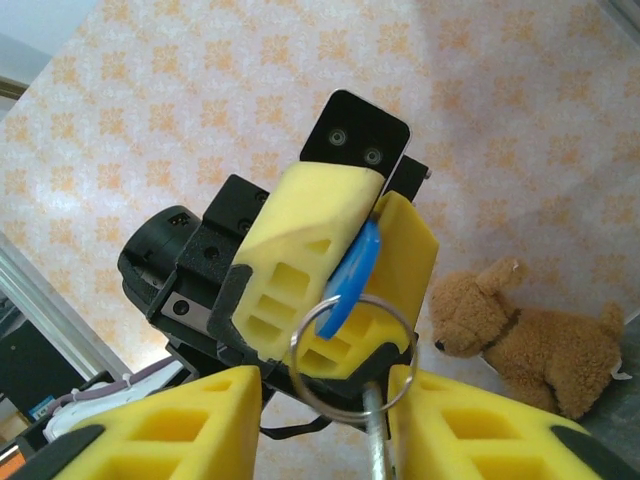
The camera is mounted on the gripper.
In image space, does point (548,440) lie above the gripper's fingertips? No
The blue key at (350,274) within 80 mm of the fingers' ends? Yes
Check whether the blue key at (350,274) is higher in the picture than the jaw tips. Yes
